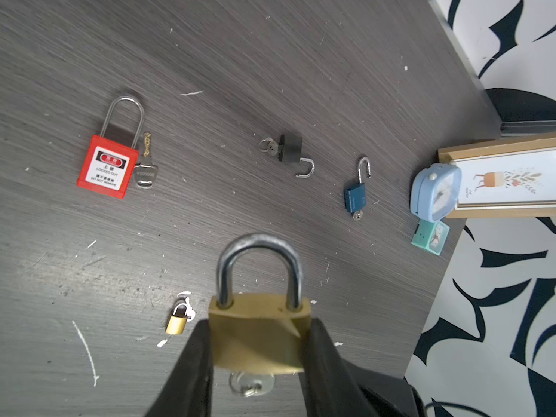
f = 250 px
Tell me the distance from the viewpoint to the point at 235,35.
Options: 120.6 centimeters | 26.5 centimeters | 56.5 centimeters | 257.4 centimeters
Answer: 26.5 centimeters
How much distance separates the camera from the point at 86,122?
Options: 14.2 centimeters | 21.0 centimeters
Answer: 21.0 centimeters
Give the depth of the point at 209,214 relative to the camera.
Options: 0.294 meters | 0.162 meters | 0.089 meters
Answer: 0.294 meters
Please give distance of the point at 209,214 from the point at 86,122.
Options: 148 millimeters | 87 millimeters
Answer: 148 millimeters
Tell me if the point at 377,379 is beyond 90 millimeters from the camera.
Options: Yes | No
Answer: Yes
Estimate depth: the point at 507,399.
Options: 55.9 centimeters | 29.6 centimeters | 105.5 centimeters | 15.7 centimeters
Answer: 55.9 centimeters
